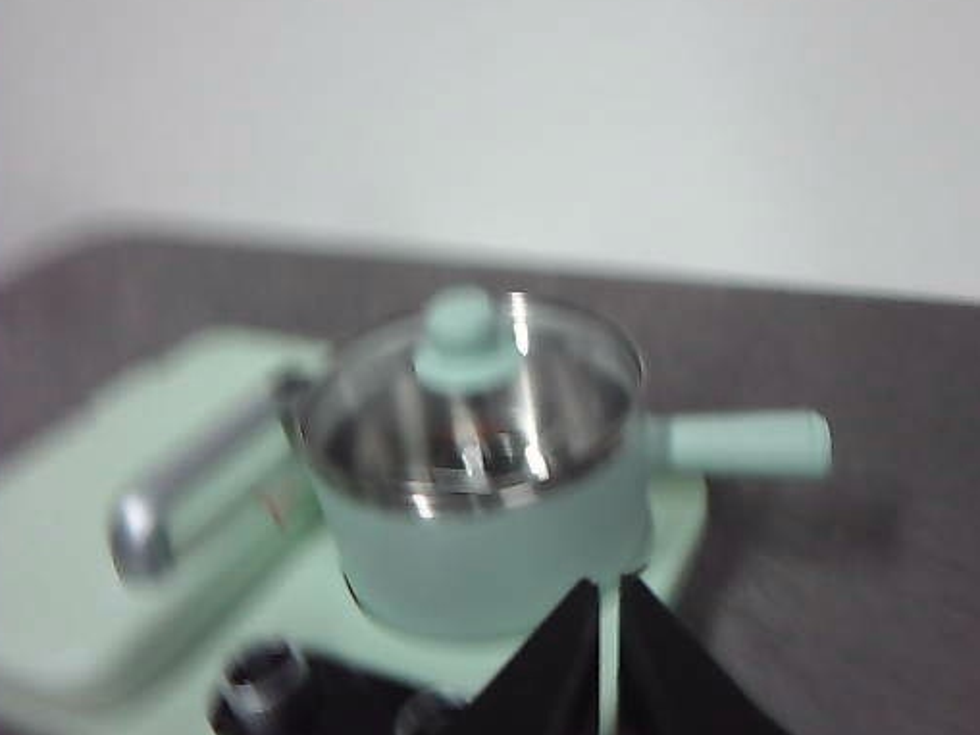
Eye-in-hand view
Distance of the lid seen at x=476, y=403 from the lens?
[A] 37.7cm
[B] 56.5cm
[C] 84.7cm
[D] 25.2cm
[A]
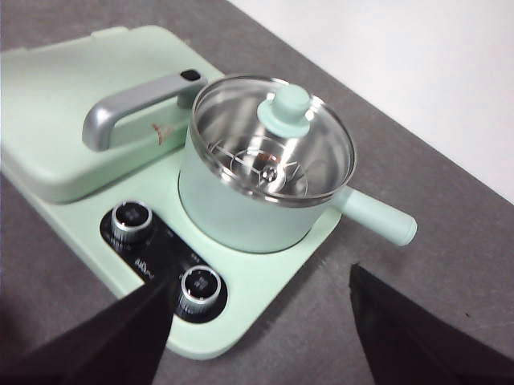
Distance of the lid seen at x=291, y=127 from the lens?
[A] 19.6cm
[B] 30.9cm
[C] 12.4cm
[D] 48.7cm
[B]
